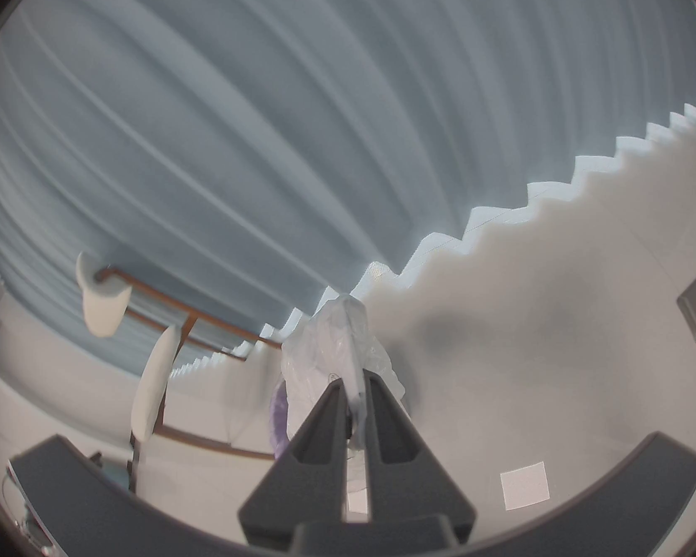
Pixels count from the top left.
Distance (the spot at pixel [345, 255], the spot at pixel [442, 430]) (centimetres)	54.3
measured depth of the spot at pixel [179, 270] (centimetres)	62.2
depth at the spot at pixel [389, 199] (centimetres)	53.9
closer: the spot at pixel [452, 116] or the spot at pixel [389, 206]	spot at pixel [452, 116]
